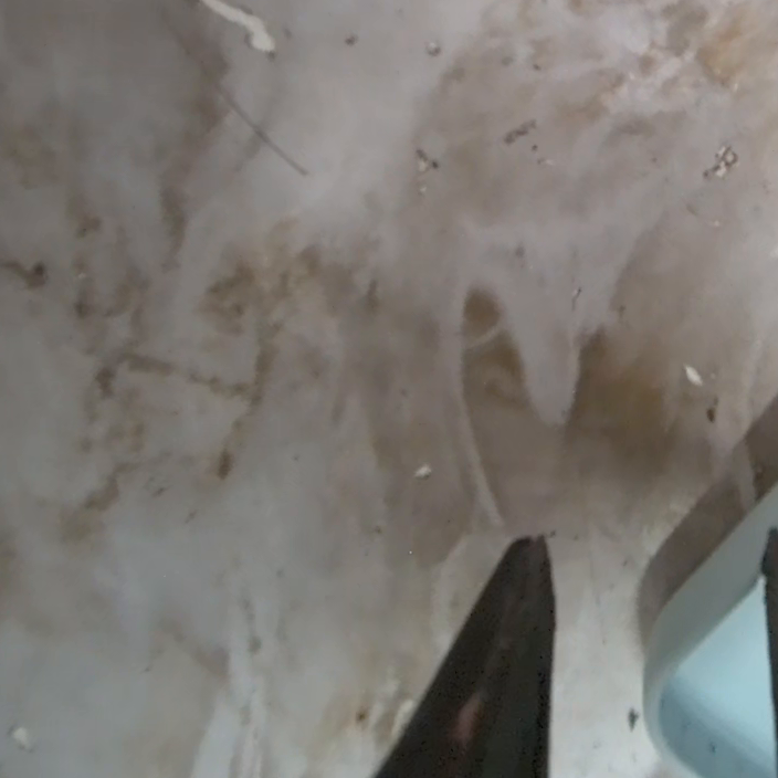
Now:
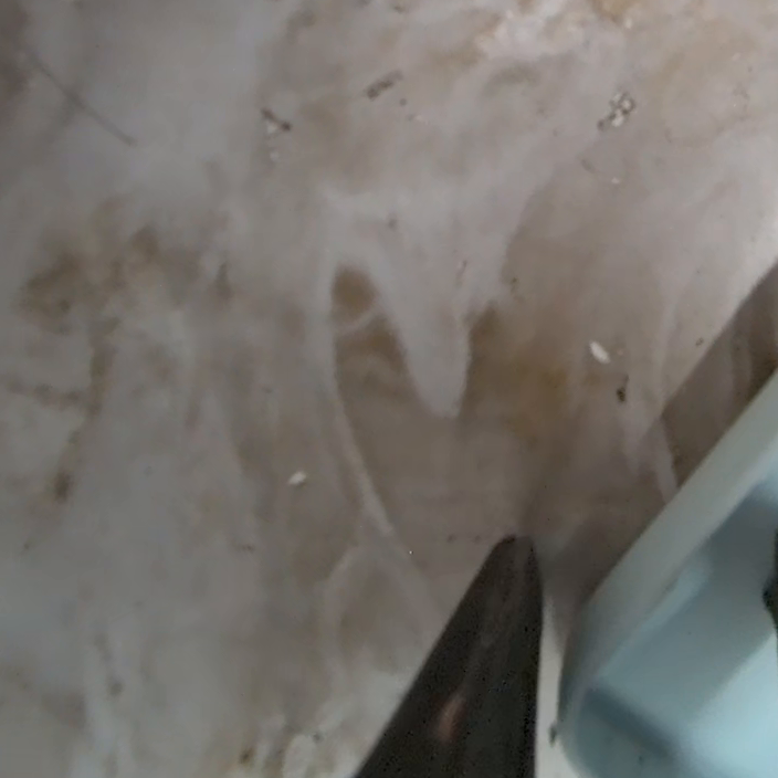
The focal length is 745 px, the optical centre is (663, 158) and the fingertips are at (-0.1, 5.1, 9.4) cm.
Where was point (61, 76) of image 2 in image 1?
[251, 115]
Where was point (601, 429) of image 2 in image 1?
[692, 444]
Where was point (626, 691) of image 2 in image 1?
[702, 683]
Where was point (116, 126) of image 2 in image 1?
[293, 159]
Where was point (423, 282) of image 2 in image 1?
[543, 305]
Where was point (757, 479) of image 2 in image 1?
out of view
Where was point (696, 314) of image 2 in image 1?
out of view
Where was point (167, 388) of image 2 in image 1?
[318, 385]
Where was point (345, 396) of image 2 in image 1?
[469, 401]
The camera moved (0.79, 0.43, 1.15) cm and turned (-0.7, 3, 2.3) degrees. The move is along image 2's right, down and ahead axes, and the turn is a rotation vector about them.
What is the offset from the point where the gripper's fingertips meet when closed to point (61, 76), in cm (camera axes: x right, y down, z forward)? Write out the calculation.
In image 1: (251, 115)
Lens distortion: small
Without the rotation = (251, 115) rotated by (0.7, -3, -2.3) degrees = (197, 122)
Parallax in x = 197 - 61 = 136 px
Pixels from centre = 197 - 663 = -466 px
Depth = (focal length * move right - pixels from centre * move ahead) / parallax = (745 * 0.79 - (-466) * 1.15) / 136 = (588.55 - (-535.9)) / 136 = 1124.45 / 136 = 8.3 cm
Right of the camera = (x - centre x) * depth / focal length = (61 - 663) * 8.3 / 745 = -6.7 cm
Down from the camera = (y - centre y) * depth / focal length = (76 - 158) * 8.3 / 745 = -0.9 cm
From the fingertips = (right, down, depth) - fingertips = (-6.7, -0.9, 8.3) - (-0.1, 5.1, 9.4) = (-6.6, -6.0, -1.1) cm
Would closing now pinch that exact spot? no
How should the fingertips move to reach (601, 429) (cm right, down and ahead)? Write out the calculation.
In image 1: (692, 444)
Lens distortion: small
Without the rotation = (692, 444) rotated by (0.7, -3, -2.3) degrees = (664, 433)
Parallax in x = 664 - 601 = 63 px
Pixels from centre = 664 - 663 = 1 px
Depth = (focal length * move right - pixels from centre * move ahead) / parallax = (745 * 0.79 - 1 * 1.15) / 63 = (588.55 - 1.15) / 63 = 587.4 / 63 = 9.3 cm
Right of the camera ≈ -0.8 cm
Down from the camera ≈ 3.2 cm
From the fingertips = (right, down, depth) - fingertips = (-0.8, 3.2, 9.3) - (-0.1, 5.1, 9.4) = (-0.7, -1.9, -0.1) cm
Would closing now pinch that exact spot? maybe
